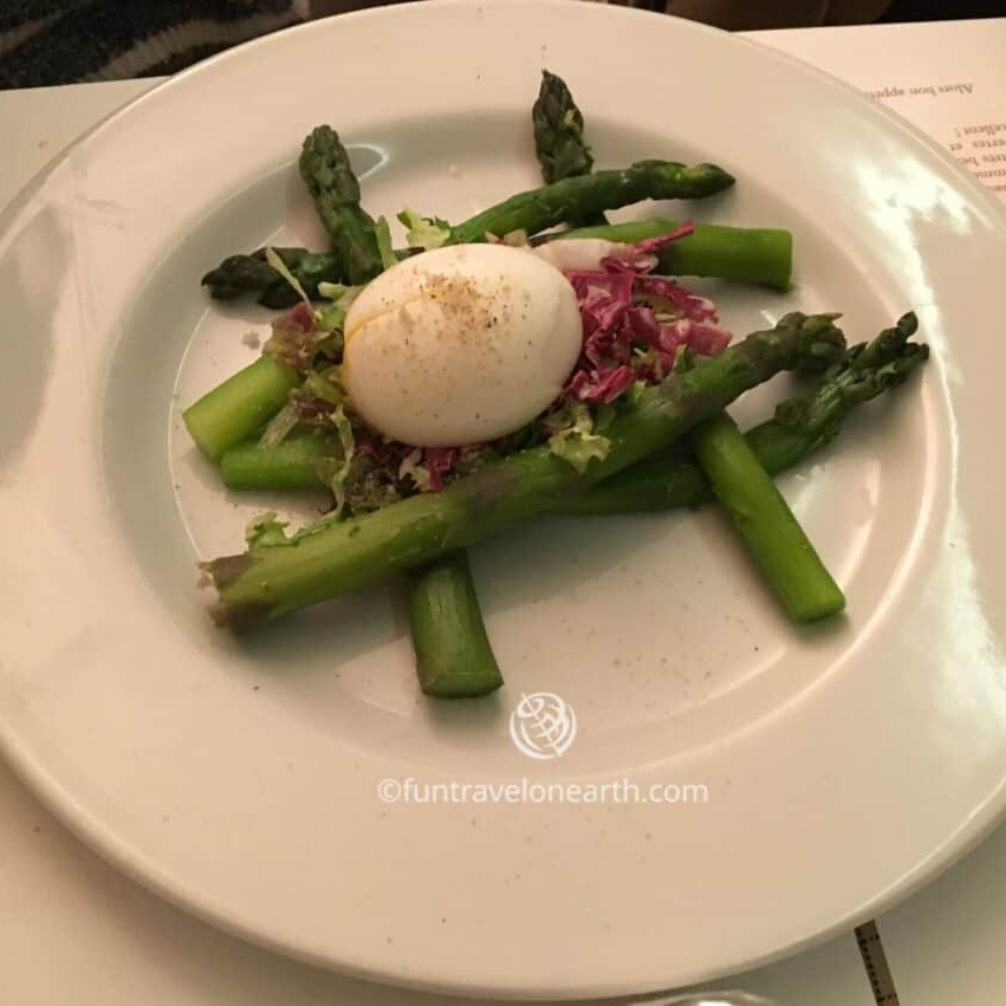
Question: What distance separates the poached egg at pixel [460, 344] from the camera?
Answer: 364 mm

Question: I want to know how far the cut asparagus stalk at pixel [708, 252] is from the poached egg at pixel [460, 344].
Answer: 82 mm

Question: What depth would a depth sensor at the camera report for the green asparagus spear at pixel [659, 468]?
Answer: 386 mm

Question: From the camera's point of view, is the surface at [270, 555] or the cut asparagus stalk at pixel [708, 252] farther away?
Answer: the cut asparagus stalk at pixel [708, 252]

